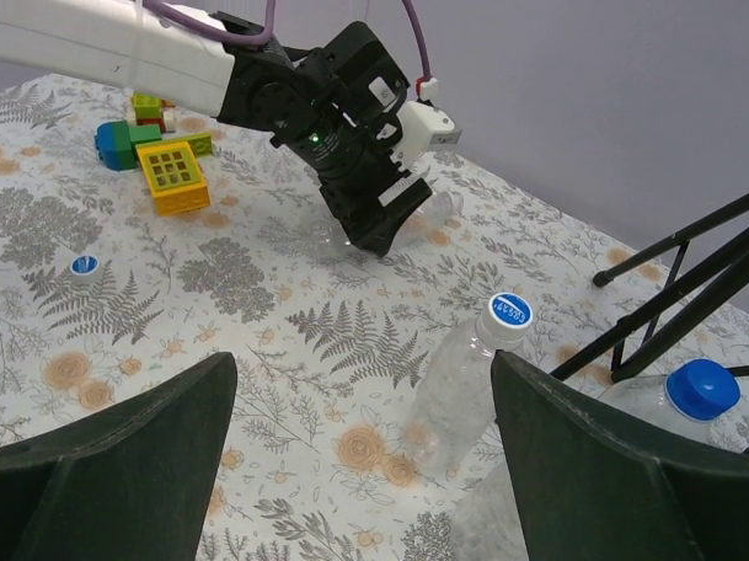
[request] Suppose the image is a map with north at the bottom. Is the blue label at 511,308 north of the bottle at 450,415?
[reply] no
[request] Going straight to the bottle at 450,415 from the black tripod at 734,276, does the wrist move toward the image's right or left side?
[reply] left
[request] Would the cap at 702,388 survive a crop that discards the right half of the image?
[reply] no
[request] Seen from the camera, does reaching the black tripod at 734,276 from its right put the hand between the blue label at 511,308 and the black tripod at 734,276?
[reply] no
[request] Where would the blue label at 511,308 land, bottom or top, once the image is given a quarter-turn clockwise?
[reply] bottom
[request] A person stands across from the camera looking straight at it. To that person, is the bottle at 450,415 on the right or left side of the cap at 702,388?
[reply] right
